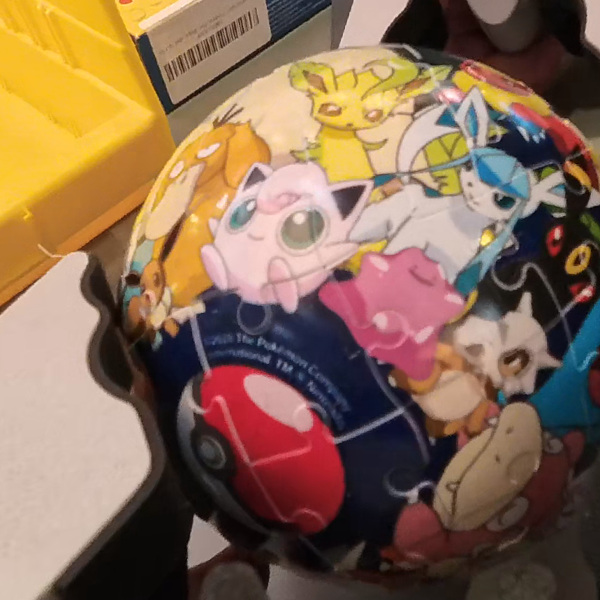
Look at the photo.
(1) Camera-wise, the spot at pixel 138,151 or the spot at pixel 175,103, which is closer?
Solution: the spot at pixel 138,151
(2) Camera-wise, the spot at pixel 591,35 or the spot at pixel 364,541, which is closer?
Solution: the spot at pixel 364,541
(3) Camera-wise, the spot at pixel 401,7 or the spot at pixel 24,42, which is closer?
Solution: the spot at pixel 401,7
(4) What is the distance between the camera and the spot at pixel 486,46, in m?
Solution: about 0.245 metres
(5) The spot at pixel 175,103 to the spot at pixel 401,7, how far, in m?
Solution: about 0.155 metres
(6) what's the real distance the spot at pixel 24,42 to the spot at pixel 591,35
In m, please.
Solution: about 0.248 metres
